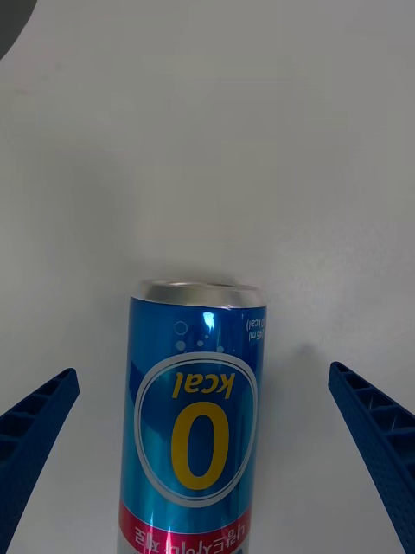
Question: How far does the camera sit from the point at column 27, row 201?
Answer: 16.3 cm.

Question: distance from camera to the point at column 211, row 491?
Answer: 11.2 cm.

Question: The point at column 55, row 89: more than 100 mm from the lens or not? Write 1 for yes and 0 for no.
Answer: 1

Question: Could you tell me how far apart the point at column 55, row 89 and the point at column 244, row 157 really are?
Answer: 9.7 cm.

